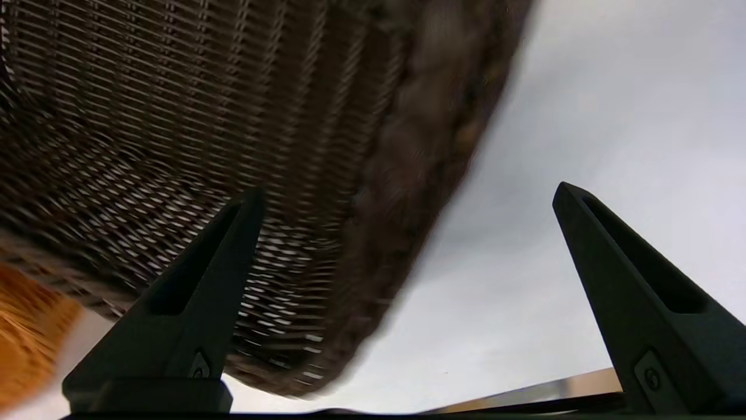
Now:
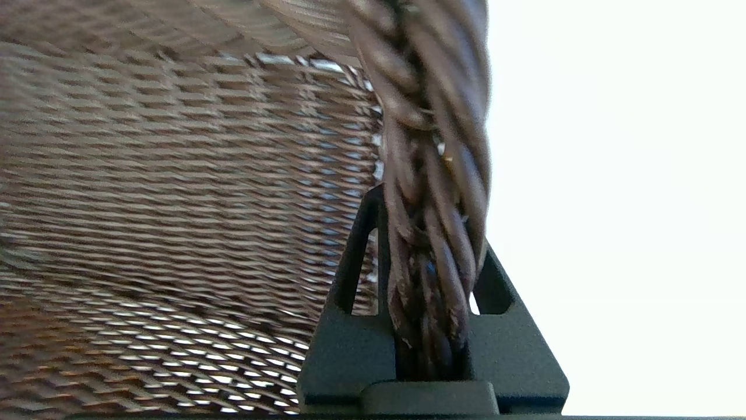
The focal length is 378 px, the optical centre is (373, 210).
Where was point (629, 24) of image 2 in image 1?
[599, 42]
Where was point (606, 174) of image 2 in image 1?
[557, 172]
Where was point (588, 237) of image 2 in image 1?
[532, 227]
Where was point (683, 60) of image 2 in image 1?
[637, 84]
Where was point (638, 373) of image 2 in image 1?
[551, 361]
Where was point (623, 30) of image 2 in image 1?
[594, 46]
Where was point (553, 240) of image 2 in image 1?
[502, 225]
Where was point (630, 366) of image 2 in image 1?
[546, 354]
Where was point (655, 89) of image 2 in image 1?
[610, 104]
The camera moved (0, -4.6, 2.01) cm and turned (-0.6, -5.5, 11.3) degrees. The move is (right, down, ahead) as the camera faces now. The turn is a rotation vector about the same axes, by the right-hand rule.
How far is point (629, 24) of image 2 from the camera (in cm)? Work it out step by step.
Match in image 1: (599, 42)
Lens distortion: small
Corrected for the turn = (599, 42) rotated by (0.6, 5.5, -11.3) degrees = (611, -21)
Shift in y = -21 - 24 = -45 px
Pixels from centre = -21 - 210 = -231 px
Depth = (focal length · move down - pixels from centre · move ahead) / shift = (378 · (-4.6) - (-231) · 2.01) / (-45) = (-1738.8 - (-464.31)) / (-45) = -1274.49 / (-45) = 28.3 cm
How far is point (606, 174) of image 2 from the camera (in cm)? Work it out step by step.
Match in image 1: (557, 172)
Lens distortion: small
Corrected for the turn = (557, 172) rotated by (0.6, 5.5, -11.3) degrees = (592, 125)
Shift in y = 125 - 174 = -49 px
Pixels from centre = 125 - 210 = -85 px
Depth = (focal length · move down - pixels from centre · move ahead) / shift = (378 · (-4.6) - (-85) · 2.01) / (-49) = (-1738.8 - (-170.85)) / (-49) = -1567.95 / (-49) = 32.0 cm
